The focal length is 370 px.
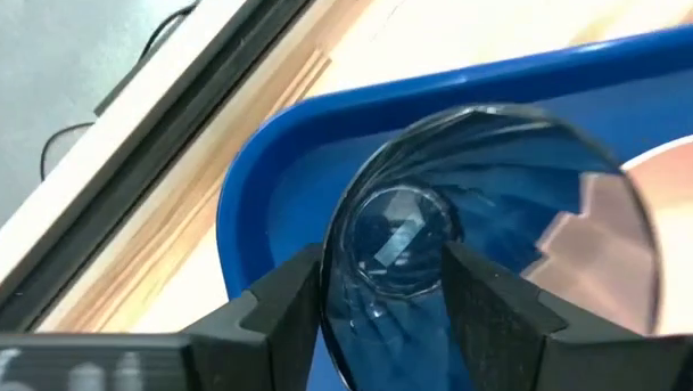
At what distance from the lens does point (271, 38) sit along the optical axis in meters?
0.181

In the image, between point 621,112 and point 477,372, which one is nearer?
point 477,372

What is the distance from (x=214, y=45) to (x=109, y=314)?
14.0cm

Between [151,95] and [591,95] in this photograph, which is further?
[591,95]

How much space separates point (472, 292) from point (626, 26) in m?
0.204

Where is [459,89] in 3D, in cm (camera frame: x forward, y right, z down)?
(17.7, 5.4, -5.1)

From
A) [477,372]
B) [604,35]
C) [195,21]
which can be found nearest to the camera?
[477,372]

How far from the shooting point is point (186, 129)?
177mm

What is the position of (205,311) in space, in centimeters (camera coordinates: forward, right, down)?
(18.5, -7.1, 5.8)

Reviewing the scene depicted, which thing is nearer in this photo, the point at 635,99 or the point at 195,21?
the point at 195,21

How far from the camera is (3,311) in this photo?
17.2 cm

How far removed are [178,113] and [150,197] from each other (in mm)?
44

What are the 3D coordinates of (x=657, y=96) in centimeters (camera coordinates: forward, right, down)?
(20.0, 17.3, -5.5)

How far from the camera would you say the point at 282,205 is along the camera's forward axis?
0.611ft

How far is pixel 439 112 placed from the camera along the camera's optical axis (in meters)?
0.186

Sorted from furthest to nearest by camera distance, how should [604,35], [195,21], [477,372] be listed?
[604,35]
[195,21]
[477,372]

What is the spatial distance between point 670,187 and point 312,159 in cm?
18.1

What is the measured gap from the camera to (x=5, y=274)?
0.554 ft

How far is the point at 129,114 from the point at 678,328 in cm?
30.5

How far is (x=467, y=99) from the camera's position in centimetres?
18.4

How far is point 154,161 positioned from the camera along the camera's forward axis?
0.579 feet

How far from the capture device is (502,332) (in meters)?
0.072

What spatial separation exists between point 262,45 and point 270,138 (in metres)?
0.051
